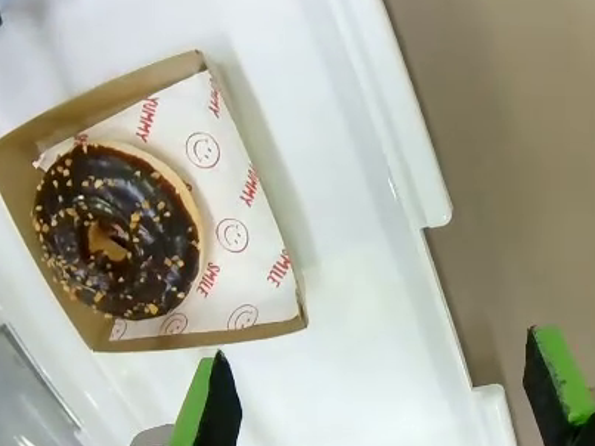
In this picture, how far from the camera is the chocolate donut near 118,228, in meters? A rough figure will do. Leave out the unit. 0.25
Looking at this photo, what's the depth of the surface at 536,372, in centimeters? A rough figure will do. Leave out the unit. 12
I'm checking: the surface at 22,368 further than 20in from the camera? nope
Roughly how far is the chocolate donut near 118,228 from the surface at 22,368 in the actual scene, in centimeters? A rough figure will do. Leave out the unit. 17
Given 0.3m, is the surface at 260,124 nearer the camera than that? yep
